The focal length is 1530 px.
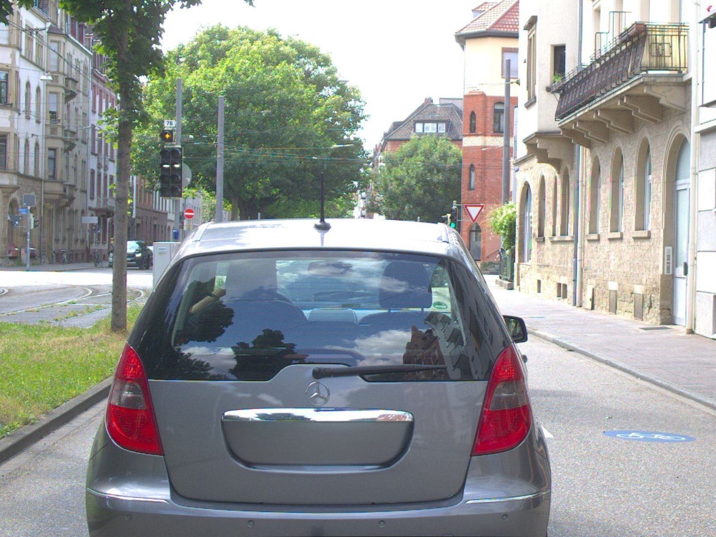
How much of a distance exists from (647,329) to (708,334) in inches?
76.5

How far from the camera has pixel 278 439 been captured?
5.48 m

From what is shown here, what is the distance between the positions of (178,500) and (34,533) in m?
2.67

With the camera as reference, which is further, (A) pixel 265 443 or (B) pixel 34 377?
(B) pixel 34 377

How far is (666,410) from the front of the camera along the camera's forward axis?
1471 centimetres

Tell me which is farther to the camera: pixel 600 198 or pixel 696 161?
pixel 600 198

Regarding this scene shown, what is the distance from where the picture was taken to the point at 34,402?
12.8 m

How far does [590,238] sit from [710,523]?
31.2 m

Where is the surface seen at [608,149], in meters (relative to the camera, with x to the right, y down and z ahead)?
(6.10, -2.87, 37.17)

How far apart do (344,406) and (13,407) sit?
728 centimetres

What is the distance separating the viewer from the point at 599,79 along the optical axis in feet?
111

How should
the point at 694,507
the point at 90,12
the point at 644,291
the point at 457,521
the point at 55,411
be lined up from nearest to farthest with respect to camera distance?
the point at 457,521, the point at 694,507, the point at 55,411, the point at 90,12, the point at 644,291

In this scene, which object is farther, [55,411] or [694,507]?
[55,411]

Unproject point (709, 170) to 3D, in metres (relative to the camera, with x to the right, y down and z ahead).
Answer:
(6.09, -1.69, 26.46)

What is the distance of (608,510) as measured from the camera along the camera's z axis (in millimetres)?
8904

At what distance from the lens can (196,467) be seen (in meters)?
5.48

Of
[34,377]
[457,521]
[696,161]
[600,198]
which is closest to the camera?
[457,521]

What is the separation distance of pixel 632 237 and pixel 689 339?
345 inches

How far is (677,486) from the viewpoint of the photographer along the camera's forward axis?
992cm

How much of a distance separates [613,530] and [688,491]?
1.62 metres

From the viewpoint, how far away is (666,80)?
27.4 meters

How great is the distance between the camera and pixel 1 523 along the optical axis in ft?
26.9

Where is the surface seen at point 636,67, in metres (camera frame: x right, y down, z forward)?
(5.35, -3.83, 29.39)
